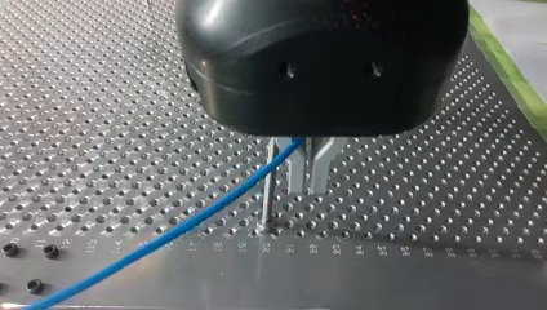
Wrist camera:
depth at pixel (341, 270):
0.318 m.
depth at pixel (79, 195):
0.350 m.
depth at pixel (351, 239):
0.341 m.
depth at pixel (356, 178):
0.395 m.
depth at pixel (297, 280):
0.308 m.
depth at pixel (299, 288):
0.304 m.
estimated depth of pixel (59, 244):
0.313 m.
